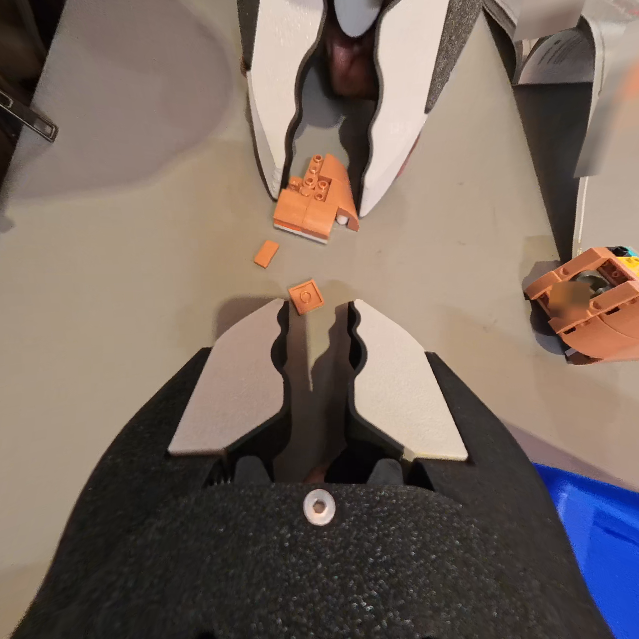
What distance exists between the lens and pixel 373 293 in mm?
156

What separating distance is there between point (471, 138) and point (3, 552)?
337 millimetres

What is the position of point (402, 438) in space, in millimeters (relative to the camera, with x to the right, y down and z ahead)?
(21, 30, 66)

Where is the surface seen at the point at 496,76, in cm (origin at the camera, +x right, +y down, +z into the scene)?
(13.4, -18.4, 20.2)

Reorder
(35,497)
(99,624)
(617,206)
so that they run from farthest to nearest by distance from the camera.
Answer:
(617,206) > (35,497) > (99,624)

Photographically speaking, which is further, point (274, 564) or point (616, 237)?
point (616, 237)

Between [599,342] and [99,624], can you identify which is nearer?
[99,624]

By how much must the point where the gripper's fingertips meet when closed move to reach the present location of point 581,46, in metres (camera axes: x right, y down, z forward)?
(0.177, -0.176, 0.036)

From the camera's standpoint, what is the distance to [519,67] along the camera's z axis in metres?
0.19

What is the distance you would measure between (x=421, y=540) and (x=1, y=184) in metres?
0.25

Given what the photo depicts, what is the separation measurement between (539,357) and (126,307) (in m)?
0.23

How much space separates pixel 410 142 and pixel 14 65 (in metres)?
0.24

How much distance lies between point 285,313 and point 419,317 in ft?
0.26

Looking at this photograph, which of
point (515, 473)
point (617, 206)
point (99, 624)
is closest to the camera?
point (99, 624)

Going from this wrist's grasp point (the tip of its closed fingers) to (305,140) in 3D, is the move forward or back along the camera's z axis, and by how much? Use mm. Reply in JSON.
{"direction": "forward", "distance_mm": 30}

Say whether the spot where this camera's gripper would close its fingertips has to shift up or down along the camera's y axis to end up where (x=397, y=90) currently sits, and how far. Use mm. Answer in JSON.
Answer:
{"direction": "up", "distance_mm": 97}

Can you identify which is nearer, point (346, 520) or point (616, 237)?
point (346, 520)

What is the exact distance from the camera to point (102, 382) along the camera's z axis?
0.13m

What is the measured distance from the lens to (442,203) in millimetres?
174

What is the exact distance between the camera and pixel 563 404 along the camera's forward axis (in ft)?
0.49

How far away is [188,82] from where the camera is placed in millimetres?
176

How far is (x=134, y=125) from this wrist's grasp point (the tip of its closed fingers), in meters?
0.16

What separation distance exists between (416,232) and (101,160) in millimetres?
193

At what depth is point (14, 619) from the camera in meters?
0.11

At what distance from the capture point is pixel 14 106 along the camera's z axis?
14.6 cm

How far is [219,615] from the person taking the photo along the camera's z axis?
1.50 inches

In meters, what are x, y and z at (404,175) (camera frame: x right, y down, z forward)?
(0.056, -0.094, 0.176)
